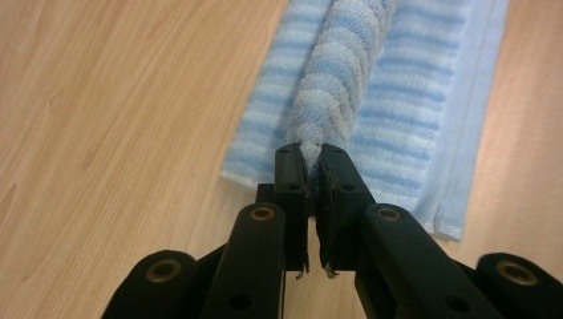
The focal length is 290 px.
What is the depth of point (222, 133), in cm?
20.7
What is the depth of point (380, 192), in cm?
17.7
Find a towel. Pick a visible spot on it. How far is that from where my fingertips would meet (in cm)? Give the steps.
Where the fingertips would meet: pixel (306, 178), depth ~ 11.4 cm
Towel: pixel (421, 89), depth ~ 18.4 cm
Ahead = object depth - fingertip depth = 18.4 - 11.4 = 7.0 cm
Right of the fingertips ~ 8.0 cm
Down from the fingertips ~ -5.2 cm
Straight-line distance = sqrt(ahead**2 + right**2 + down**2) = sqrt(7.0**2 + 8.0**2 + (-5.2)**2) = 11.8 cm
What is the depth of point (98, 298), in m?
0.200
